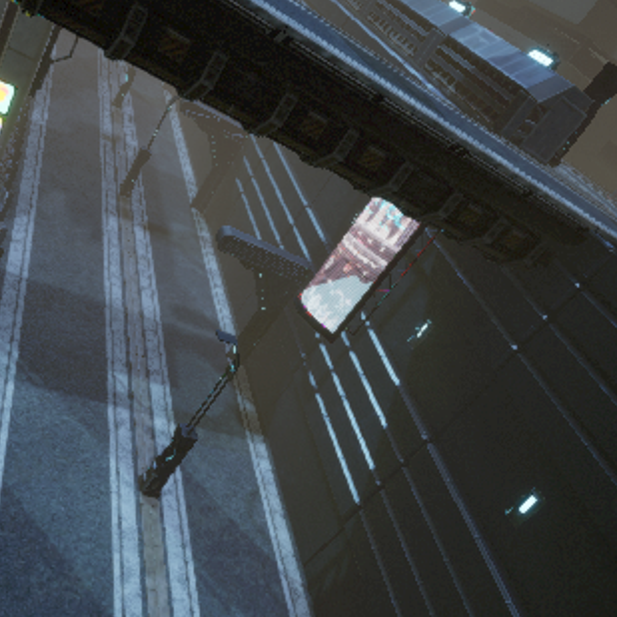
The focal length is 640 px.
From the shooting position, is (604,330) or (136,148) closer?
(604,330)

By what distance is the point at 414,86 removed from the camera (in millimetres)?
13946

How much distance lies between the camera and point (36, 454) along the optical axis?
15997 millimetres

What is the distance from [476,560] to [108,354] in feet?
42.8

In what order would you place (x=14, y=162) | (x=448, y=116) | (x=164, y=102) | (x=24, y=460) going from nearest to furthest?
(x=448, y=116)
(x=24, y=460)
(x=14, y=162)
(x=164, y=102)

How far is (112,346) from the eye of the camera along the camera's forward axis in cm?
2119

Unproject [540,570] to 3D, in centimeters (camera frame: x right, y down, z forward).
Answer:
(454, 518, 1265)

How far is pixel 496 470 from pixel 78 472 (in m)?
10.5

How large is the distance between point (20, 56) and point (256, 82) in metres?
11.3

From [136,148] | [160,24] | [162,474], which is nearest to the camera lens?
[160,24]

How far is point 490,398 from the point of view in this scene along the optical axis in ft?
49.4

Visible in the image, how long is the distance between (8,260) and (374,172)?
14739mm

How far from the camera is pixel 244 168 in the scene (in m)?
31.3

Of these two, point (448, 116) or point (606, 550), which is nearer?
point (606, 550)

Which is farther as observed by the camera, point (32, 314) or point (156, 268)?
point (156, 268)

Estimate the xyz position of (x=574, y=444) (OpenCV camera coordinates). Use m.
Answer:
(5.17, 2.69, 12.79)

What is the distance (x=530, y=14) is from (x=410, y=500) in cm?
3276

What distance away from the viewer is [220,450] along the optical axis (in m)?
20.3

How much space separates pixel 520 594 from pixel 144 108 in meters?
37.5

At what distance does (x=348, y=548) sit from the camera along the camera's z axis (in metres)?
17.1

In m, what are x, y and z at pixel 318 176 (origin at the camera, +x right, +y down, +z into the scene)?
(0.32, -5.09, 25.37)

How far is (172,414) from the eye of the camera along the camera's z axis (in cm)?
2032

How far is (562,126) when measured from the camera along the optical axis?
1854cm
